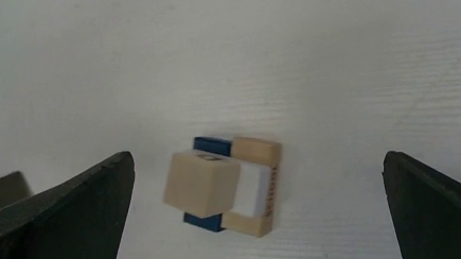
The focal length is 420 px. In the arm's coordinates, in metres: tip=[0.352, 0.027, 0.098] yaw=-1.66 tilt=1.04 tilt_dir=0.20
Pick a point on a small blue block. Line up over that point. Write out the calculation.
Small blue block: at (212, 225)
Going straight down, the gripper lands at: (345, 149)
Gap right in the image ≈ -0.085 m
Gap up in the image ≈ -0.050 m
Image right, in the arm's axes = (cos(yaw), sin(yaw)) = (cos(-1.66), sin(-1.66)) = (-0.089, -0.996)
Image up, in the arm's axes = (-sin(yaw), cos(yaw)) = (0.996, -0.089)
Move = gap right * image right + gap up * image up = -0.085 * (-0.089, -0.996) + (-0.050) * (0.996, -0.089) = (-0.042, 0.089) m
Goal = tip + move = (0.352, 0.027) + (-0.042, 0.089) = (0.310, 0.116) m
Length of the move = sqrt((-0.042)^2 + 0.089^2) = 0.098 m
Lined up before moving (within 0.02 m)? 0.098 >= 0.02, so no
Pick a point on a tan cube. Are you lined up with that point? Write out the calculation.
Tan cube: at (200, 188)
Going straight down, the gripper lands at: (345, 149)
Gap right in the image ≈ -0.070 m
Gap up in the image ≈ -0.022 m
Image right, in the arm's axes = (cos(yaw), sin(yaw)) = (cos(-1.66), sin(-1.66)) = (-0.089, -0.996)
Image up, in the arm's axes = (-sin(yaw), cos(yaw)) = (0.996, -0.089)
Move = gap right * image right + gap up * image up = -0.070 * (-0.089, -0.996) + (-0.022) * (0.996, -0.089) = (-0.016, 0.072) m
Goal = tip + move = (0.352, 0.027) + (-0.016, 0.072) = (0.336, 0.099) m
Length of the move = sqrt((-0.016)^2 + 0.072^2) = 0.074 m
Lined up (within 0.02 m)? 0.074 >= 0.02, so no
